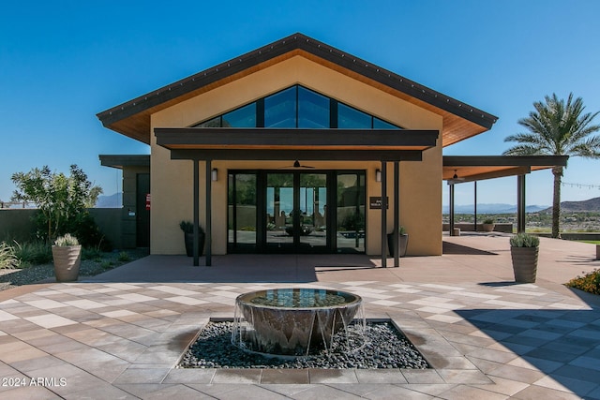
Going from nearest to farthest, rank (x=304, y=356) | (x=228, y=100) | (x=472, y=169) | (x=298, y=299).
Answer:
(x=304, y=356) → (x=298, y=299) → (x=228, y=100) → (x=472, y=169)

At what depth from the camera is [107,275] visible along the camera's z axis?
34.4 ft

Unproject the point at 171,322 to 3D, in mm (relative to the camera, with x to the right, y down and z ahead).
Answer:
(-1780, 1696, 6391)

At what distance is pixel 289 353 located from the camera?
5133 mm

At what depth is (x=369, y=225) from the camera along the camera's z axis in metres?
14.2

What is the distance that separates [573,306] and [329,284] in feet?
14.1

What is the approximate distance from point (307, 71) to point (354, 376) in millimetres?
10971

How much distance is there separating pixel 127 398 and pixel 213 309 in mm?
3310

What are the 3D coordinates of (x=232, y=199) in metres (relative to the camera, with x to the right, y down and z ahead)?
(-2.11, -0.03, 14.34)

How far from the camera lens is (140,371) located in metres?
4.46

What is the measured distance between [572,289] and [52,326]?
29.7 ft

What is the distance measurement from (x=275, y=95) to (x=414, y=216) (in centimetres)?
564

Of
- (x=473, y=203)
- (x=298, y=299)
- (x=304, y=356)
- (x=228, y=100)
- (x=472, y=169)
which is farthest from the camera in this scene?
(x=473, y=203)

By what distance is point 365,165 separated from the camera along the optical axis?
46.5 ft

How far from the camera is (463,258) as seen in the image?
1418cm

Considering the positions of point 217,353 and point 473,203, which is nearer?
point 217,353

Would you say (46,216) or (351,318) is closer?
(351,318)

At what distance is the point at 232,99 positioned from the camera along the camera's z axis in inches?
543

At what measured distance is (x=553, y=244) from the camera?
64.6 ft

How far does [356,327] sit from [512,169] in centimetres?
1366

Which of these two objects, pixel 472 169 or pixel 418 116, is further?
pixel 472 169

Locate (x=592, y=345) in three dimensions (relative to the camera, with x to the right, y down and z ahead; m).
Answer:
(3.42, 1.70, 5.42)

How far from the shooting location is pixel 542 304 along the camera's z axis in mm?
7637
